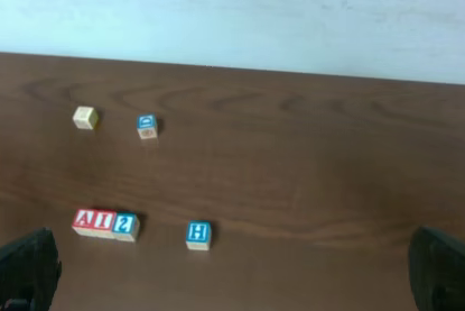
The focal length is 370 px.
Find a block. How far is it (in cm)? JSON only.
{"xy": [200, 228], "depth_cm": 51.6}
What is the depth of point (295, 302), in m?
0.477
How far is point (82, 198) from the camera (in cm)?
58.8
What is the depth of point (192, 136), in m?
0.654
